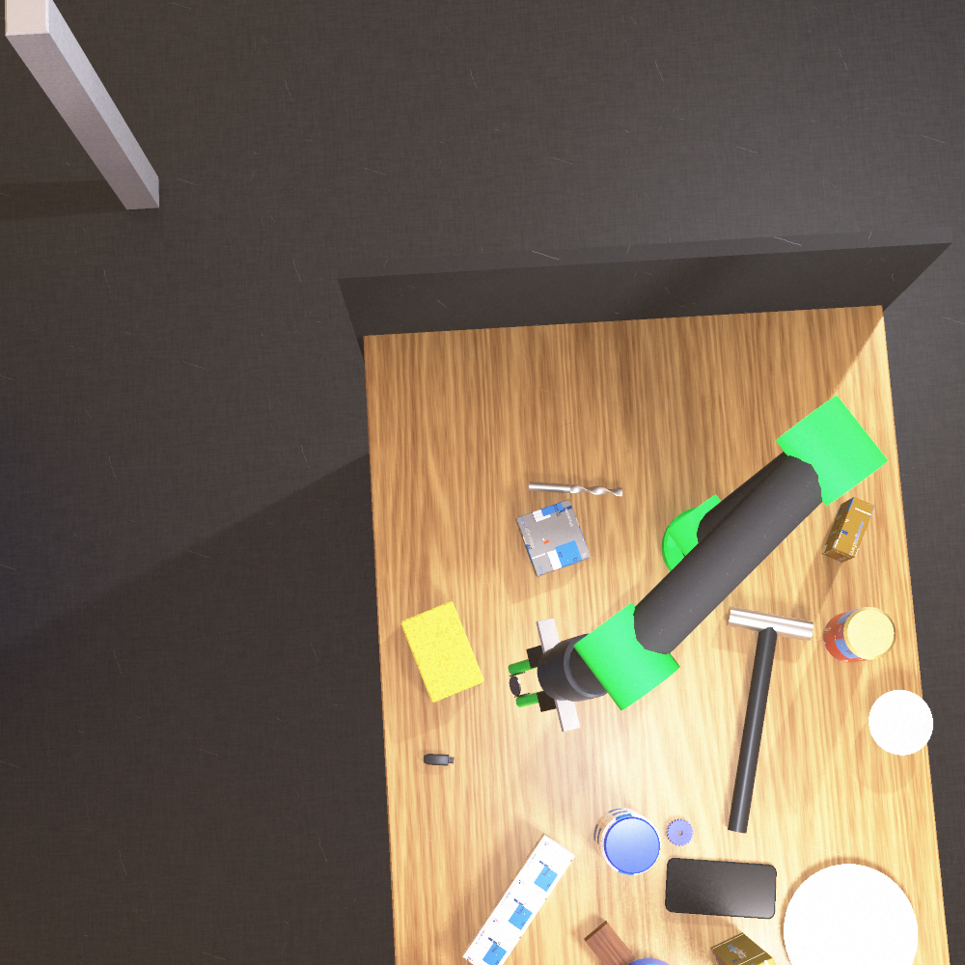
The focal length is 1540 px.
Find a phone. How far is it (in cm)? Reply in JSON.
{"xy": [721, 888], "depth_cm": 198.9}
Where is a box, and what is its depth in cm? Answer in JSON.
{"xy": [848, 530], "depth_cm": 199.4}
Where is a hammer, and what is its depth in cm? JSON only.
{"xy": [758, 699], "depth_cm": 200.8}
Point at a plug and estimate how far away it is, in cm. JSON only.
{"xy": [437, 759], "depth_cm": 201.2}
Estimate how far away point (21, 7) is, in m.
2.29
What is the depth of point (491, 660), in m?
2.04
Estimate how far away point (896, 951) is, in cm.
197.5
